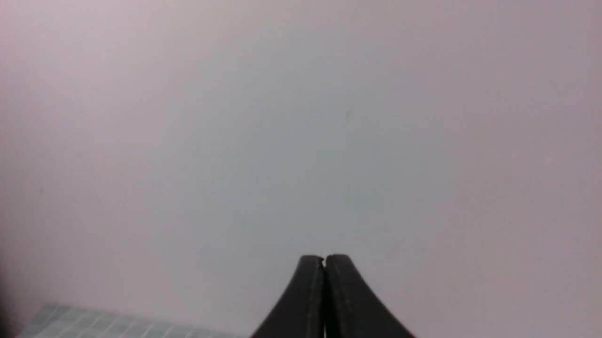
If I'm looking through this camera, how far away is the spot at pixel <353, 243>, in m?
0.627

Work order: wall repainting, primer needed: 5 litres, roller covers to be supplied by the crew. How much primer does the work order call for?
5 litres

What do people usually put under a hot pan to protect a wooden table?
A trivet or heatproof mat

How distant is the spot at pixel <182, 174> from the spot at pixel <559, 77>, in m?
0.517

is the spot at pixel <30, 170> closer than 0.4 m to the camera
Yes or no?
no

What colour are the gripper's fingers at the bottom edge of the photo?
The gripper's fingers are black.

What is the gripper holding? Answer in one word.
Nothing

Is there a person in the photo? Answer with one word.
No

